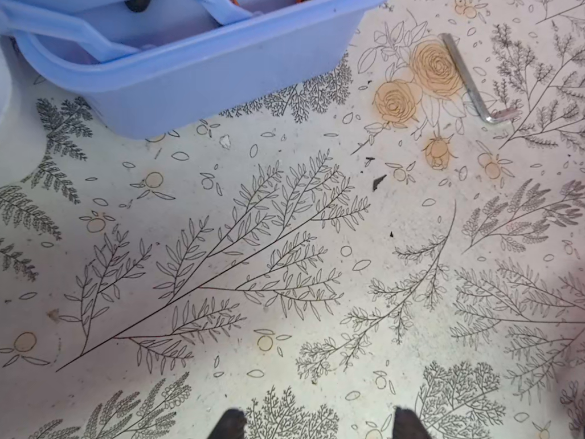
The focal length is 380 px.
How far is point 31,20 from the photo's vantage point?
12.1 cm

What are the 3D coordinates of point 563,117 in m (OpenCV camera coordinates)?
(0.189, -0.066, 0.251)

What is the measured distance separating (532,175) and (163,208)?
22.7 centimetres

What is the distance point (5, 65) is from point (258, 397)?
6.56 inches

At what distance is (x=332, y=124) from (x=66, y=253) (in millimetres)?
151

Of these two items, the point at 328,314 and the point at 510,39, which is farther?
the point at 510,39

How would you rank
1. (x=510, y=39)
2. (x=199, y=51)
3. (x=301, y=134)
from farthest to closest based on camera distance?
(x=510, y=39) > (x=301, y=134) > (x=199, y=51)

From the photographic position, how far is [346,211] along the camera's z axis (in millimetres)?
216

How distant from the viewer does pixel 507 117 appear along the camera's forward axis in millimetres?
240

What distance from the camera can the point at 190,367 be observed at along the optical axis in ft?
0.630

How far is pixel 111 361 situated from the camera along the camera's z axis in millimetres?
188

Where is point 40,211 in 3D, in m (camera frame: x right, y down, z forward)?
(-0.121, -0.004, 0.196)

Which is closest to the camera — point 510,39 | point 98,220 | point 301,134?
point 98,220

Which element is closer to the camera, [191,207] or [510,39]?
[191,207]

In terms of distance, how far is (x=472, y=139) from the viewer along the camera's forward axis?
237mm

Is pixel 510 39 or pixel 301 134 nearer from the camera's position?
pixel 301 134

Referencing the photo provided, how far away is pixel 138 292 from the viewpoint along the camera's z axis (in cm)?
19.5

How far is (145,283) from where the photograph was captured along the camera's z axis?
0.643ft

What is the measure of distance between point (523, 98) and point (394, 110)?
0.321 ft

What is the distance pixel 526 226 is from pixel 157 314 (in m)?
0.220

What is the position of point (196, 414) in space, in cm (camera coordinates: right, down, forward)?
(-4.4, 8.6, 18.9)

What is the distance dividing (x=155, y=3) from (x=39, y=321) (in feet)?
0.540

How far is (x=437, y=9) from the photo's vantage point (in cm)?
25.1
